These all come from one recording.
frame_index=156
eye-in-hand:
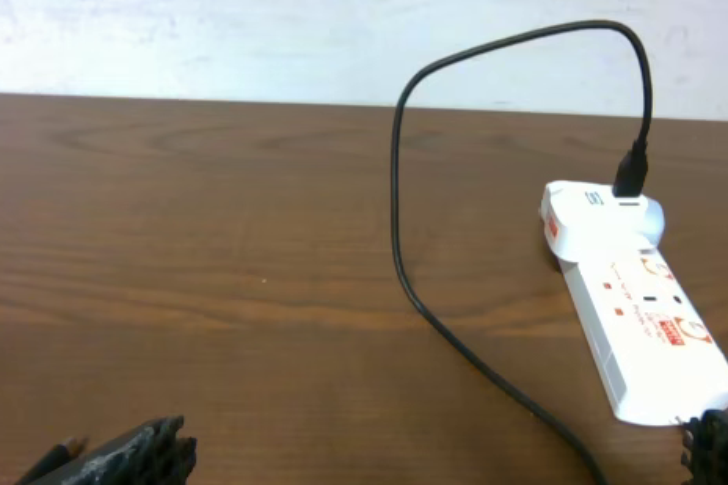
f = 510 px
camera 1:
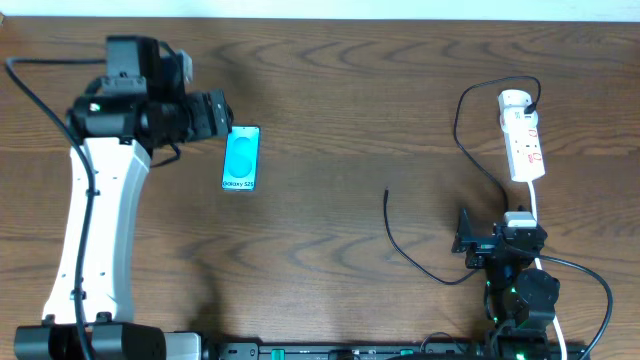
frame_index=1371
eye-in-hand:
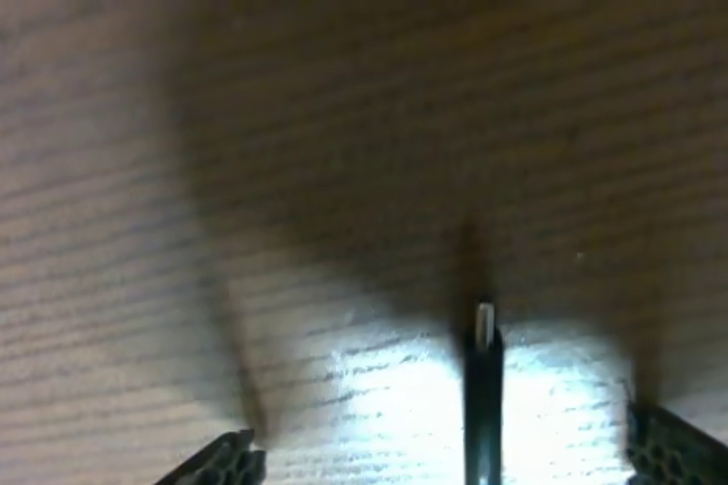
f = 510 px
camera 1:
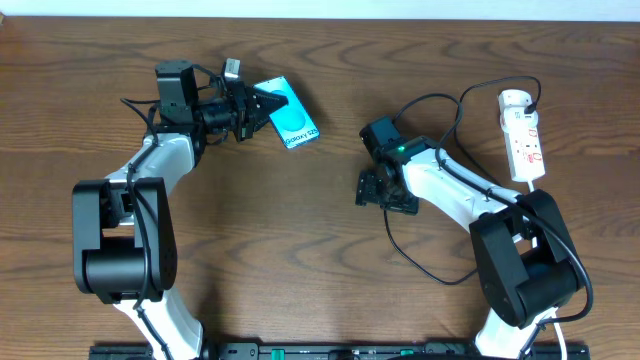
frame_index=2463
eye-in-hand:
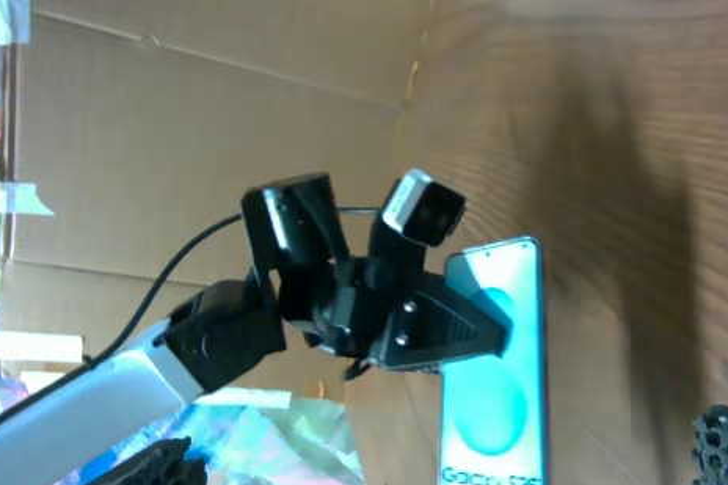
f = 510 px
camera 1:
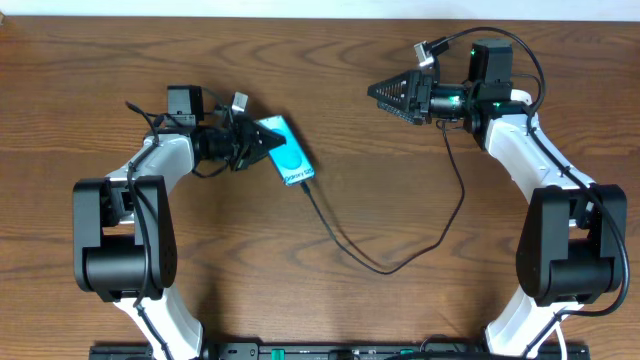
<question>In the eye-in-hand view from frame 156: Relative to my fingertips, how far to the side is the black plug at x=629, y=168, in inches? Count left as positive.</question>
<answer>-4.8</answer>
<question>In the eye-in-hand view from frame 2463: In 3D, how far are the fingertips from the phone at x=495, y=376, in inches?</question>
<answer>7.3</answer>
